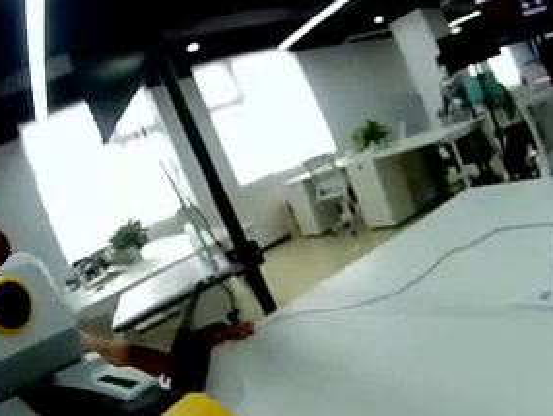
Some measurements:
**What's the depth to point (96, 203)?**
411 cm

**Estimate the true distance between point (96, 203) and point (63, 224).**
43 cm

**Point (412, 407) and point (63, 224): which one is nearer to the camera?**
Point (412, 407)

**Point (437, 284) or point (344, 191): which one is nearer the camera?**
Point (437, 284)

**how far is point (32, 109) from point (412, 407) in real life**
471 cm

